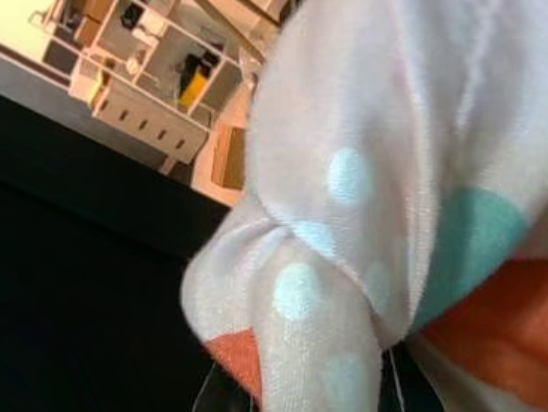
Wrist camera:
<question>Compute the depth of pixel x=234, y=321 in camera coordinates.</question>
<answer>~77 mm</answer>
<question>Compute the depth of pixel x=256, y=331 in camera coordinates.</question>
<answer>~70 mm</answer>
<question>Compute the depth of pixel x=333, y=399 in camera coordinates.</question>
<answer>~62 mm</answer>
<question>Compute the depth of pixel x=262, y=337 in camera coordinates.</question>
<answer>~68 mm</answer>
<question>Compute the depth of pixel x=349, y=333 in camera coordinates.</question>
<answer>~65 mm</answer>
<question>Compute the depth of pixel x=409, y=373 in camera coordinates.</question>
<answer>~77 mm</answer>
